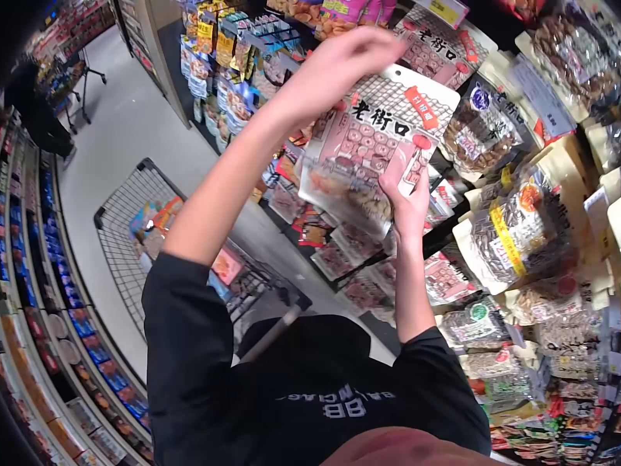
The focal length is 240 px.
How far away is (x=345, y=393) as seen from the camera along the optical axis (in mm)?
266

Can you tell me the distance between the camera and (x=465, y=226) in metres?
0.356

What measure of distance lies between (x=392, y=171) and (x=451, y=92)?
0.482ft

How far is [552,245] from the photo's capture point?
0.239 m

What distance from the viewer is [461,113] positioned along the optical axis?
0.326m

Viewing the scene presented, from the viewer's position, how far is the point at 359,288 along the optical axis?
106.2cm

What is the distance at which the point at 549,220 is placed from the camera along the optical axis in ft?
0.765

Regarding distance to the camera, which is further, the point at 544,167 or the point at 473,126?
the point at 473,126

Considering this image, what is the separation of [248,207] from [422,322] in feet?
4.044

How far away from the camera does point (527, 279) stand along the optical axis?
0.359 metres

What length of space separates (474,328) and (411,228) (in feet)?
1.460

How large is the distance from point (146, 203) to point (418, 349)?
45.04 inches

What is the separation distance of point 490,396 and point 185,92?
96.96 inches

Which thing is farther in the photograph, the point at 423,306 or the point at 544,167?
the point at 423,306

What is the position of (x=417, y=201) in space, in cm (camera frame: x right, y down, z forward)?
(16.0, -4.9, 33.3)

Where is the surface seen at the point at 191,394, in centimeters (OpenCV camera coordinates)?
(-12.9, 16.4, 18.3)

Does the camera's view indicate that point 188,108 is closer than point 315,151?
No

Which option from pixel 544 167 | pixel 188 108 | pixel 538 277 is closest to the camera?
pixel 544 167

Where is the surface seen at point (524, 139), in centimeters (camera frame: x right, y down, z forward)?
(38.8, -18.2, 28.0)

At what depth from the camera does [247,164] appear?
0.216m

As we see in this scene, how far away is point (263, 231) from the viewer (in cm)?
144.5

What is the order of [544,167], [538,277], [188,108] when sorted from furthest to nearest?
[188,108], [538,277], [544,167]

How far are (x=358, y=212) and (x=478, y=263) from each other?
0.234m
